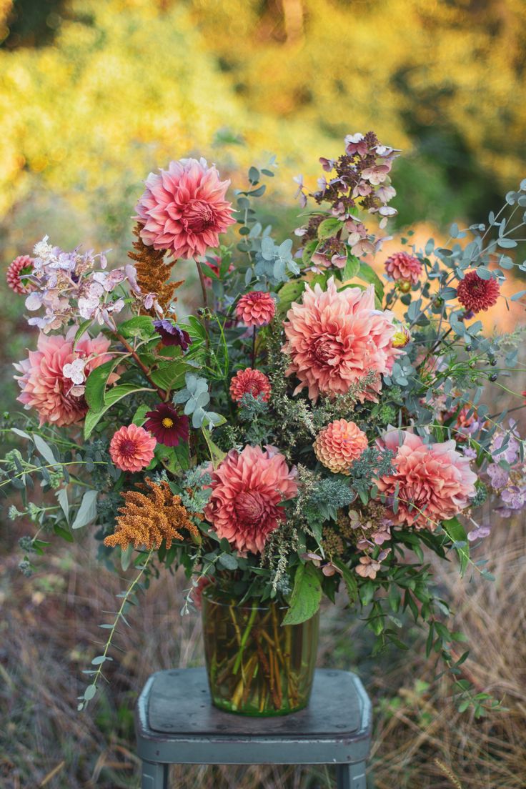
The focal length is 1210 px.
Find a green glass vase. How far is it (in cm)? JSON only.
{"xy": [257, 657], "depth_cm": 185.3}
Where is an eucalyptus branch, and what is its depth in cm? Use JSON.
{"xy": [111, 637], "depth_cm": 168.5}
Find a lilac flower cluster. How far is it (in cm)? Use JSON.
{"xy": [76, 286], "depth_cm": 160.4}
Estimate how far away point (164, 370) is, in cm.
169.3
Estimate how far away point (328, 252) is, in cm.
177.5
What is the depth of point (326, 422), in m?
1.72
